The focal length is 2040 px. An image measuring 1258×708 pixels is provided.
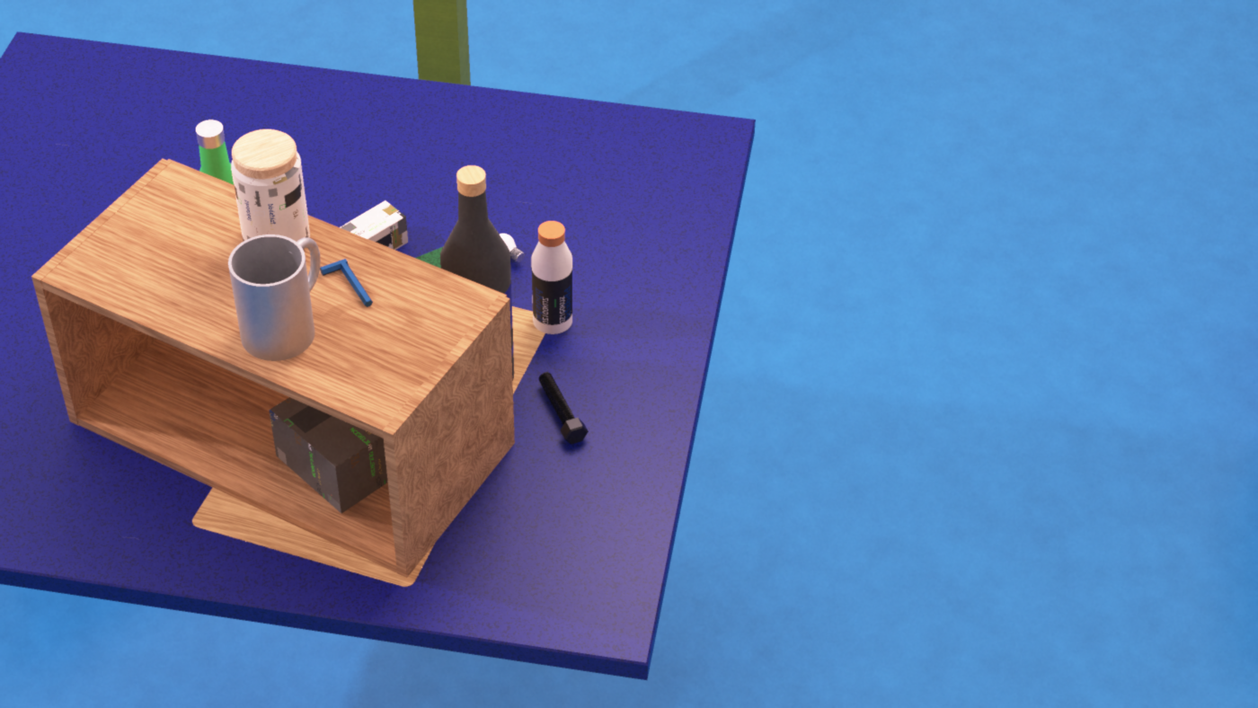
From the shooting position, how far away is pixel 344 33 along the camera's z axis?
431.4 centimetres

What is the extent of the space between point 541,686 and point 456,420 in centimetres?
114.7

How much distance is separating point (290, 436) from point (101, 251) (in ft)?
0.914

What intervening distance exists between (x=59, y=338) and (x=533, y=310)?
1.765 feet

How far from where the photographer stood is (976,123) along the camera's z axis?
4139 millimetres

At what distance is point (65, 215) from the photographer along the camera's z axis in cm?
252.1

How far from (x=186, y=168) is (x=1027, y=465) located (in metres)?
1.756

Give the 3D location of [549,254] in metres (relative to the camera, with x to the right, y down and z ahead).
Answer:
(-0.090, -0.113, 2.308)

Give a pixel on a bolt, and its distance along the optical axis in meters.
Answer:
[570, 423], 2.257 meters

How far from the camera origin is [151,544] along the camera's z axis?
215.9 cm

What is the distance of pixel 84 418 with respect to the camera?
2267 mm

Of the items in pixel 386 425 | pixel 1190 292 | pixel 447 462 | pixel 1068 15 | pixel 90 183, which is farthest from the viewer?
pixel 1068 15

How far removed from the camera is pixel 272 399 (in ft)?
7.519

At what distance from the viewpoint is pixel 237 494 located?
2198 millimetres

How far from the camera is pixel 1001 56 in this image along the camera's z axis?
4298 mm

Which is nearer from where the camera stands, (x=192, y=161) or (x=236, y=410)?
(x=236, y=410)

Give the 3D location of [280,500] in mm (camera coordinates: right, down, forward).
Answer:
(-374, 158, 2188)

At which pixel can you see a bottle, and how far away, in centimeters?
(552, 280), 232.7 centimeters

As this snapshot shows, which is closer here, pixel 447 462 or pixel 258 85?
pixel 447 462
